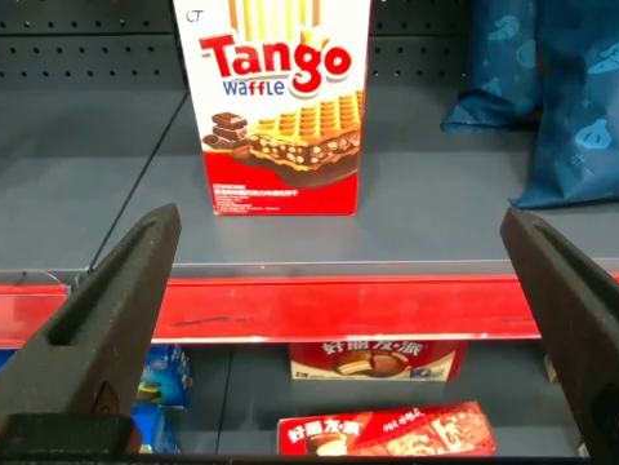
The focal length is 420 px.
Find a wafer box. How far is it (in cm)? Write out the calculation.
Pixel: (276, 103)
Edges: (194, 107), (364, 107)
Size in the image = 364 − 194 = 170 px
Real size ≈ 10.6 cm
Depth = focal length × real size ÷ size in the image = 420 × 10.6 ÷ 170 = 26.2 cm
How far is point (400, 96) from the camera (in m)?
0.475
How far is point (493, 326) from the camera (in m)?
0.269
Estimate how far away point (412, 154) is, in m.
0.372
